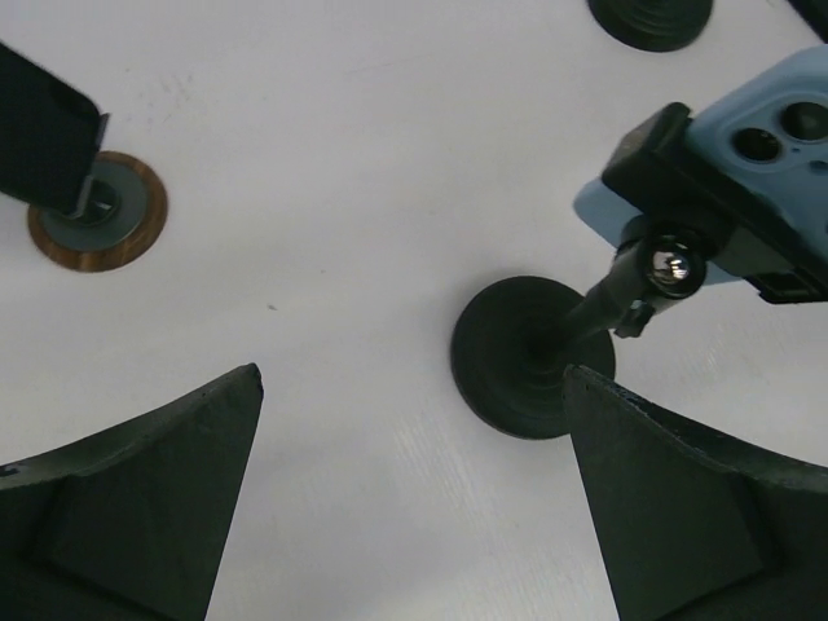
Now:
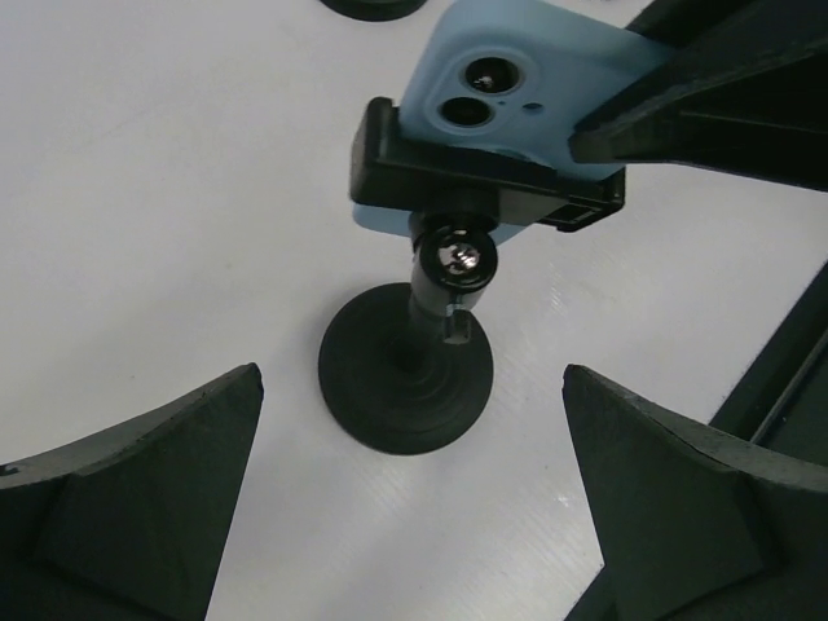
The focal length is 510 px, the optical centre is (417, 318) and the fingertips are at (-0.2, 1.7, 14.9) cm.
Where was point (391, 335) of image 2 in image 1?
[533, 322]
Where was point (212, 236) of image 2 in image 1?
[424, 182]
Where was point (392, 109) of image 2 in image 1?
[686, 118]
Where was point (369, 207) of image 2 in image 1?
[608, 192]
